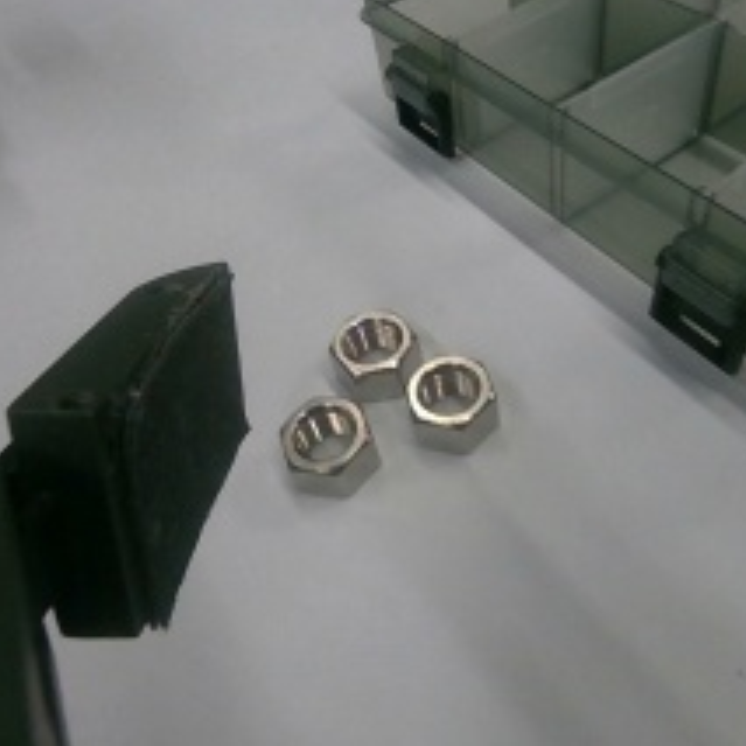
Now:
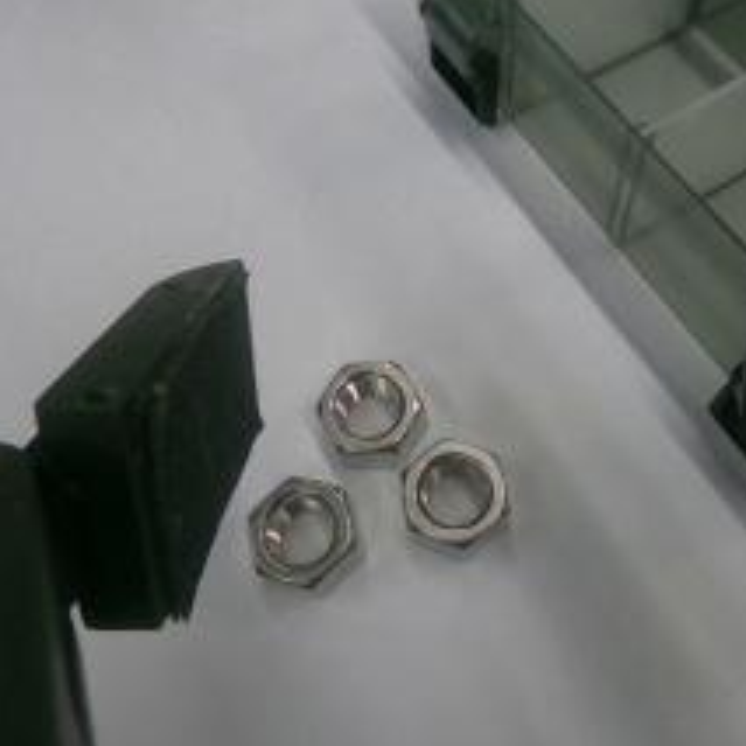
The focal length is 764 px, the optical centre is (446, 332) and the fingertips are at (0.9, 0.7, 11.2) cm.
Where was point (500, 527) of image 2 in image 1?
[491, 415]
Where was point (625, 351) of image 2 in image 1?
[580, 294]
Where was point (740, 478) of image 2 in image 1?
[684, 363]
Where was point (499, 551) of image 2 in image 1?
[493, 444]
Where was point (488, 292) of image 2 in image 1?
[461, 266]
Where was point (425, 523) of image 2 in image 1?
[428, 414]
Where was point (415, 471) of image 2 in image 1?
[415, 377]
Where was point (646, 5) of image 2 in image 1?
[558, 60]
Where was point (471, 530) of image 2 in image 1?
[467, 413]
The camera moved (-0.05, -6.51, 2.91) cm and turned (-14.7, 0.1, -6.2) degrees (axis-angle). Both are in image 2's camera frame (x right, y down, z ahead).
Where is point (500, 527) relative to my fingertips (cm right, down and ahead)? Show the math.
Match in image 1: (491, 415)
Lens distortion: small
With the camera's turn undone = (491, 415) rotated by (14.7, -0.1, 6.2) degrees = (491, 223)
Shift in y = 223 − 527 = -304 px
Pixels from centre = 223 − 332 = -109 px
Depth = (focal length × move down − pixels from centre × move ahead) ÷ shift = (764 × (-6.51) − (-109) × 2.91) ÷ (-304) = (-4973.64 − (-317.19)) ÷ (-304) = -4656.45 ÷ (-304) = 15.3 cm
Right of the camera = (x − centre x) × depth ÷ focal length = (500 − 446) × 15.3 ÷ 764 = 1.1 cm
Down from the camera = (y − centre y) × depth ÷ focal length = (527 − 332) × 15.3 ÷ 764 = 3.9 cm
From the fingertips = (right, down, depth) − fingertips = (1.1, 3.9, 15.3) − (0.9, 0.7, 11.2) = (0.2, 3.2, 4.1) cm
Between the fingers? no
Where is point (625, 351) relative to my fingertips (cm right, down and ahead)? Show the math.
Match in image 1: (580, 294)
Lens distortion: small
With the camera's turn undone = (580, 294) rotated by (14.7, -0.1, 6.2) degrees = (599, 107)
Shift in y = 107 − 351 = -244 px
Pixels from centre = 107 − 332 = -225 px
Depth = (focal length × move down − pixels from centre × move ahead) ÷ shift = (764 × (-6.51) − (-225) × 2.91) ÷ (-244) = (-4973.64 − (-654.75)) ÷ (-244) = -4318.89 ÷ (-244) = 17.7 cm
Right of the camera = (x − centre x) × depth ÷ focal length = (625 − 446) × 17.7 ÷ 764 = 4.1 cm
Down from the camera = (y − centre y) × depth ÷ focal length = (351 − 332) × 17.7 ÷ 764 = 0.4 cm
From the fingertips = (right, down, depth) − fingertips = (4.1, 0.4, 17.7) − (0.9, 0.7, 11.2) = (3.2, -0.3, 6.5) cm
Between the fingers? no
